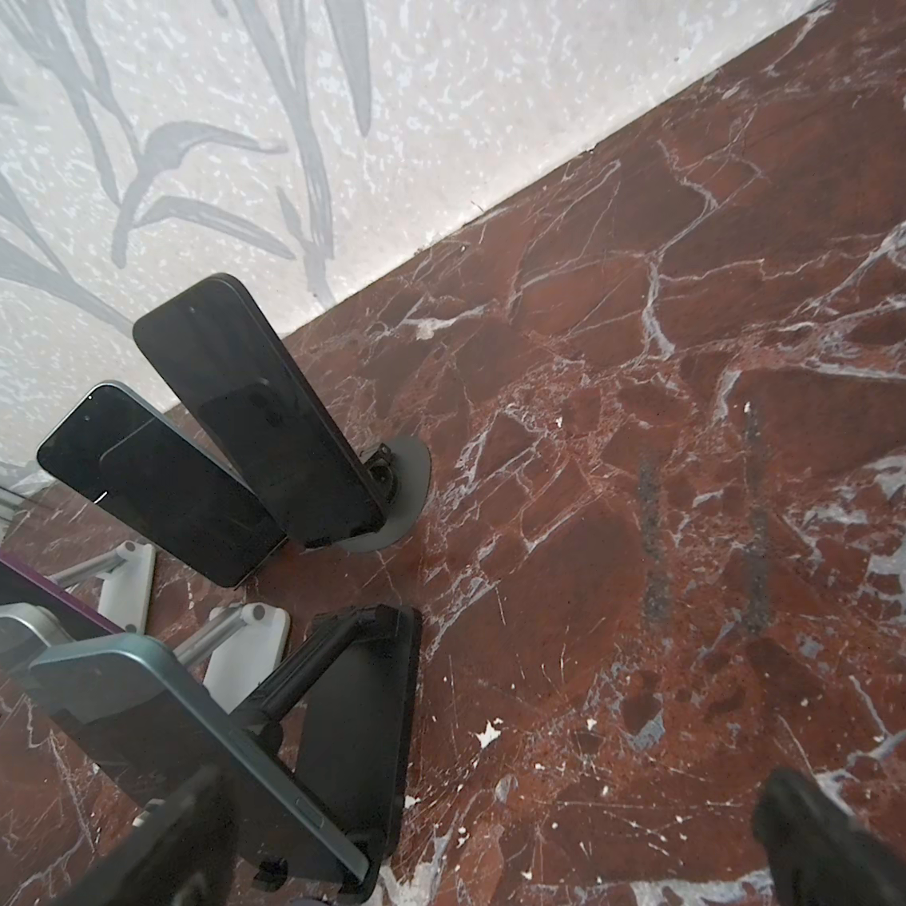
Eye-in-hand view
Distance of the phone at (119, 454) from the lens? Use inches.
13.5 inches.
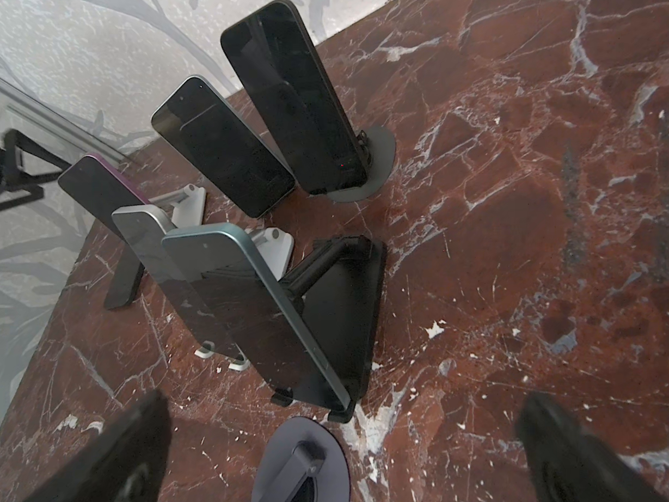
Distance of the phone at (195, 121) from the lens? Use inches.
14.3 inches.
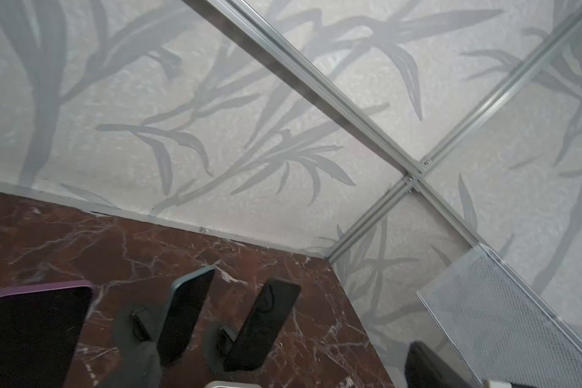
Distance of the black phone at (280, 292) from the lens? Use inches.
16.5 inches.
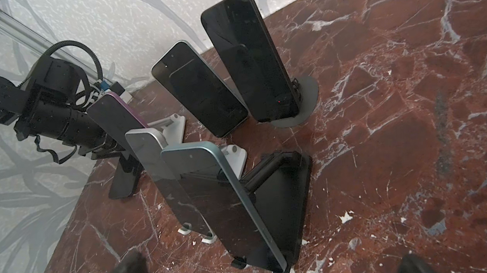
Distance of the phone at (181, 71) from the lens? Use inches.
14.9 inches.
